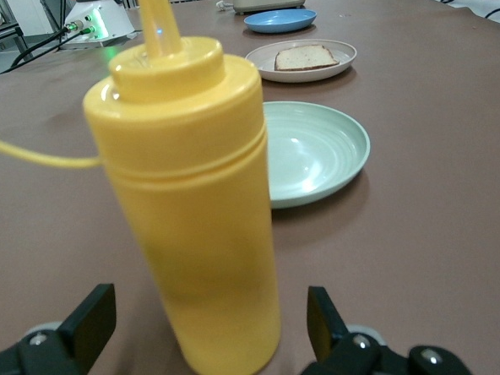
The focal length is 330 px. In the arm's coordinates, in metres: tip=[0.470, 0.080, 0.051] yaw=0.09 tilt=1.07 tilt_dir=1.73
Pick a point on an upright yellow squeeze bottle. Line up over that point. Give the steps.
Upright yellow squeeze bottle: at (193, 214)
Spot straight below the gripper: (215, 292)
Error right in the image: about 0.005 m (as if seen from straight overhead; perspective puts the point's pixel left of the landing spot)
Error up in the image: about -0.019 m (as if seen from straight overhead; perspective puts the point's pixel above the landing spot)
Image right, in the arm's axes = (cos(yaw), sin(yaw)) = (cos(0.09), sin(0.09)) = (0.996, 0.090)
Image up, in the arm's axes = (-sin(yaw), cos(yaw)) = (-0.090, 0.996)
Move = error right * image right + error up * image up = 0.005 * (0.996, 0.090) + (-0.019) * (-0.090, 0.996) = (0.007, -0.018) m
Goal = tip + move = (0.470, 0.080) + (0.007, -0.018) = (0.477, 0.062) m
Distance to move = sqrt(0.007^2 + (-0.018)^2) = 0.019 m
Lined up to begin with (within 0.02 m)? 0.019 < 0.02, so yes
